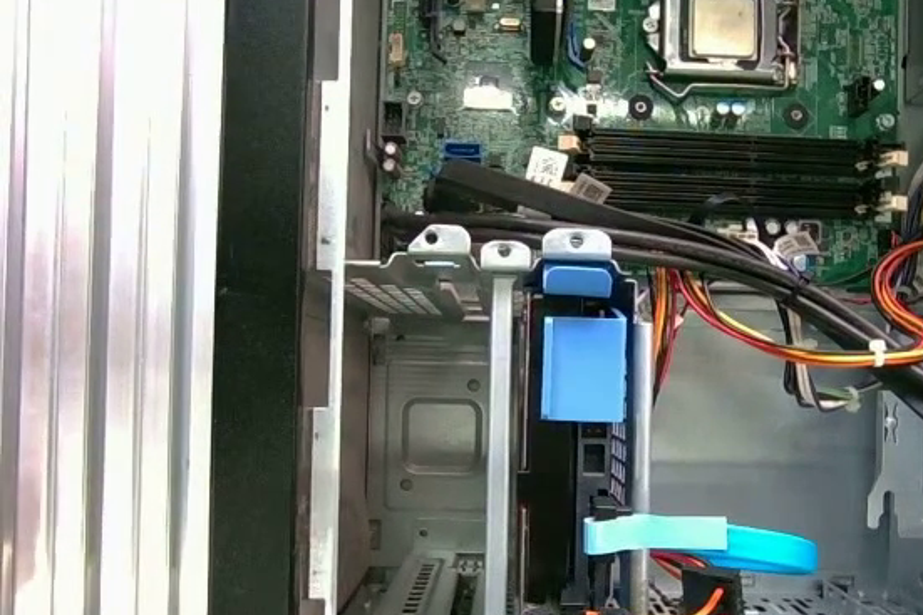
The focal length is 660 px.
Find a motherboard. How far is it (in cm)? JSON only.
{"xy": [687, 84], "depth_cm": 31.1}
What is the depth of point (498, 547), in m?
0.17
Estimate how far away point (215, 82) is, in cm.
31.5
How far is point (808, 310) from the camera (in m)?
0.25
